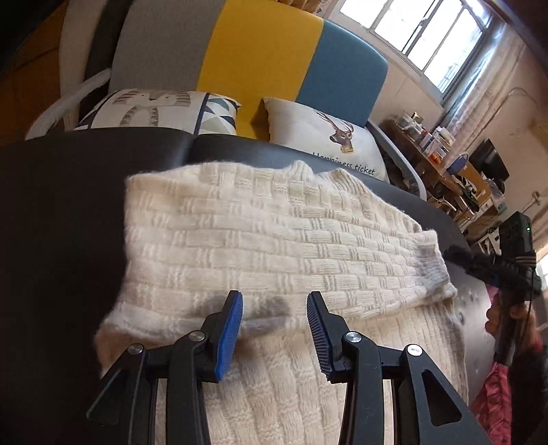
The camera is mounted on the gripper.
What distance separates the point at (264,346) from the point at (124,105)?
A. 1.125 meters
B. 0.661 meters

B. 0.661 meters

How far does the point at (264,346) lie from the point of view of this shot?
A. 0.480 meters
B. 0.252 meters
C. 0.911 meters
D. 0.133 meters

D. 0.133 meters

Is the point at (374,327) nearer the camera than the point at (415,253) is?
A. No
B. Yes

B. Yes

